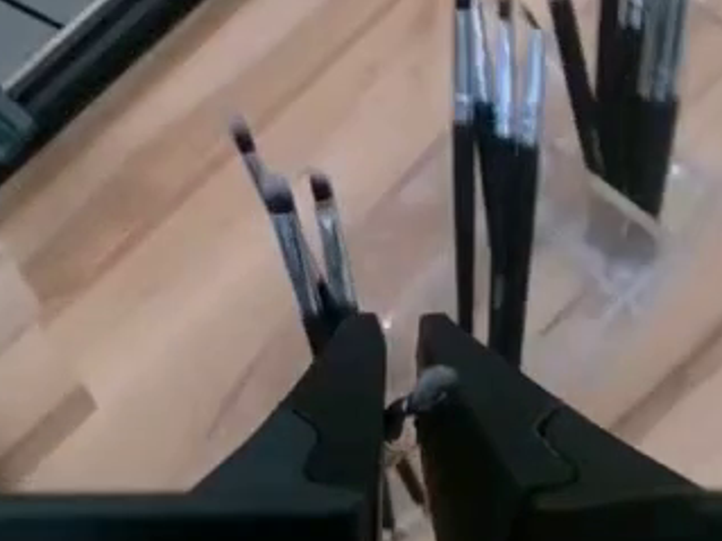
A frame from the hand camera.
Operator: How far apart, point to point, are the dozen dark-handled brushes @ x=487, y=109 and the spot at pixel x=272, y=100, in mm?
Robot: 135
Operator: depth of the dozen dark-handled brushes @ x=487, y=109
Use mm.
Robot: 189
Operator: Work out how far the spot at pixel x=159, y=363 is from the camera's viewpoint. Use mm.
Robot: 286
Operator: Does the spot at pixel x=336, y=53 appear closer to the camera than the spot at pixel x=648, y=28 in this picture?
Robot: No
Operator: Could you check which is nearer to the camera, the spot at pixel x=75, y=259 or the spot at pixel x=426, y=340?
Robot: spot at pixel x=426, y=340
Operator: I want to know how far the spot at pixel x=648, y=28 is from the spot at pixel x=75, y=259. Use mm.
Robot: 231
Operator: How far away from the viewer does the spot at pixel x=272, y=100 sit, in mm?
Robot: 301
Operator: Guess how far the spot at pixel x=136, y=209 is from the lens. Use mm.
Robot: 301
